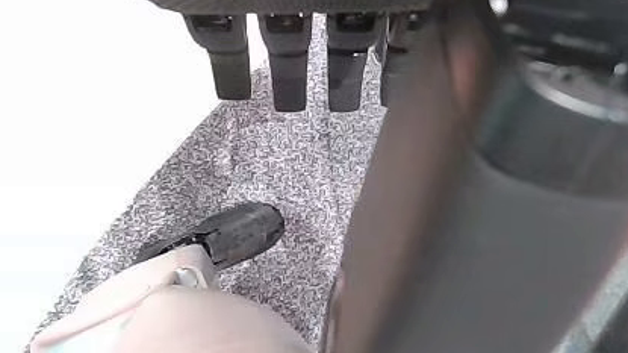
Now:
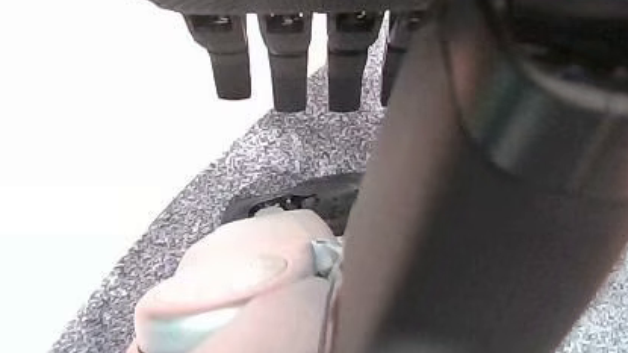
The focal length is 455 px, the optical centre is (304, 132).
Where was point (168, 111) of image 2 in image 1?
[69, 177]
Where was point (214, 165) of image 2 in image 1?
[120, 220]
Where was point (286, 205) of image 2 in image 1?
[191, 244]
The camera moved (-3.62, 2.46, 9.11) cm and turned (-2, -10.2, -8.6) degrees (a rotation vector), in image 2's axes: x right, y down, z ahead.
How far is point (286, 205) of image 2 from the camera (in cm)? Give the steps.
In image 1: (191, 244)
Lens distortion: small
Without the rotation = (191, 244) rotated by (2, 10.2, 8.6) degrees = (261, 213)
Disparity in x = 261 - 286 = -25 px
Pixels from centre = 261 - 304 = -43 px
Depth = (focal length * move right - pixels from centre * move ahead) / disparity = (455 * (-3.62) - (-43) * 9.11) / (-25) = (-1647.1 - (-391.73)) / (-25) = -1255.37 / (-25) = 50.2 cm
